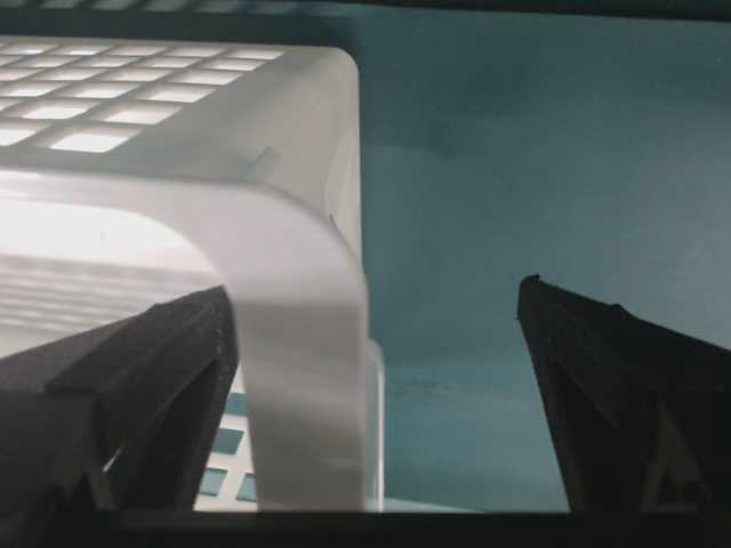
Input: How long would a straight line from the surface at (x=471, y=453) to the surface at (x=525, y=122) be, in inches? Answer in a sentence.
Output: Between the surface at (x=471, y=453) and the surface at (x=525, y=122), the distance is 4.7 in.
Input: How far into the scene is the surface at (x=521, y=373), counting from the camera, in inches? Answer in a sentence.
Output: The range from the camera to the surface at (x=521, y=373) is 9.3 in.
Input: If I'm looking through this camera, how far away is the surface at (x=307, y=106), in inches? Answer in a sentence.
Output: From where the picture was taken, the surface at (x=307, y=106) is about 5.6 in away.
Input: distance from the surface at (x=521, y=373) to the surface at (x=307, y=106), in inches? Answer in a sentence.
Output: A straight line from the surface at (x=521, y=373) to the surface at (x=307, y=106) would be 5.1 in long.
